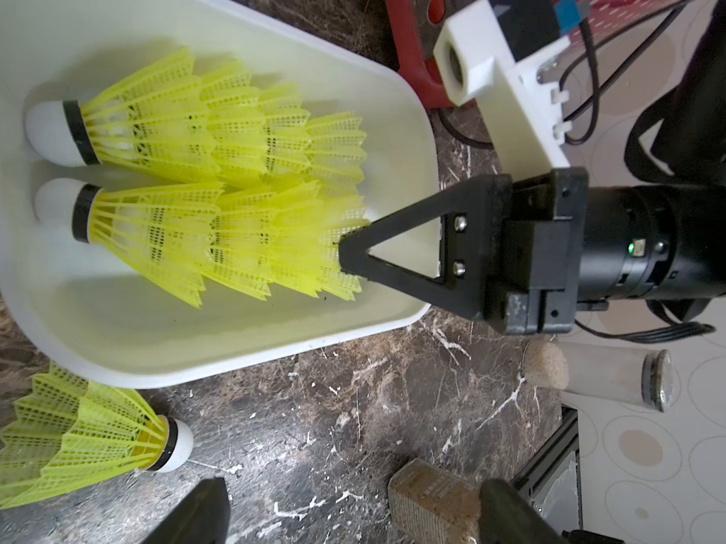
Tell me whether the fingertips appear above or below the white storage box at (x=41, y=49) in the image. below
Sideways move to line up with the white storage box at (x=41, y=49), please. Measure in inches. 5.2in to the left
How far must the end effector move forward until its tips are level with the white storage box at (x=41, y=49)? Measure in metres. ~0.111m
